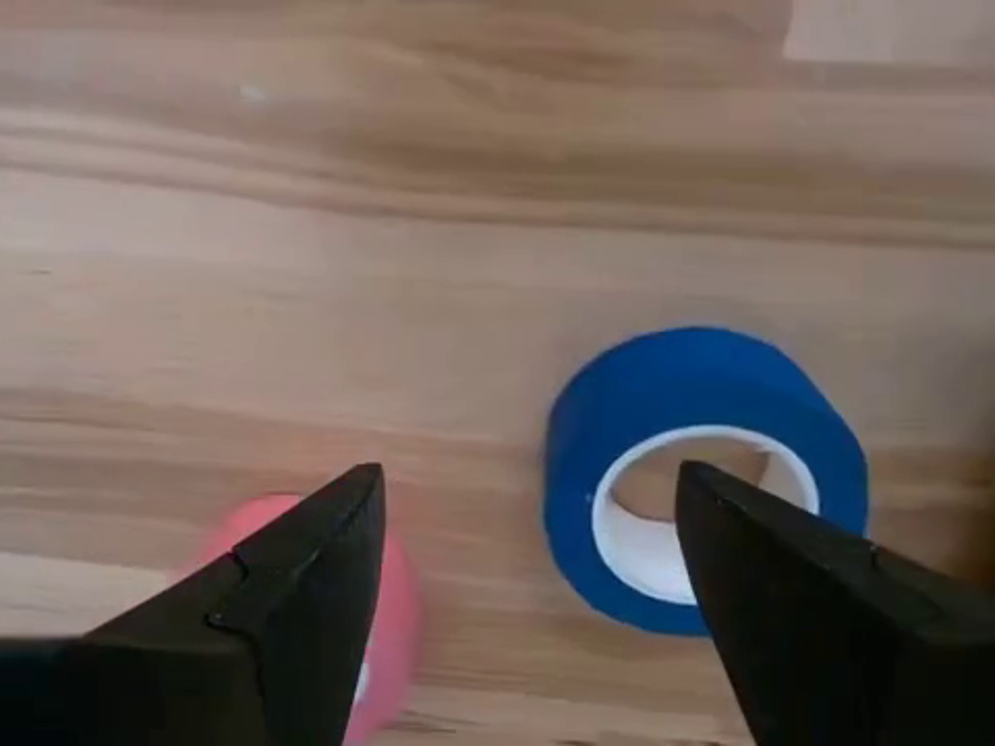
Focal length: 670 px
**Question:** If a loop walks image rows from top to bottom, which of the blue tape roll at x=697, y=382 or the pink tape roll at x=392, y=645 does it hit first?
**Answer:** the blue tape roll

**Question:** Scanning the photo from the right edge inward, does the pink tape roll at x=392, y=645 show up later than the blue tape roll at x=697, y=382?
**Answer:** yes

**Question:** Sweeping your gaze from the left side of the picture, which of the pink tape roll at x=392, y=645 or the blue tape roll at x=697, y=382 would you notice earlier?
**Answer:** the pink tape roll

**Question:** If you slide a sheet of paper up over the printed photo from its bottom edge, which of the pink tape roll at x=392, y=645 or the blue tape roll at x=697, y=382 gets hidden first?
**Answer:** the pink tape roll

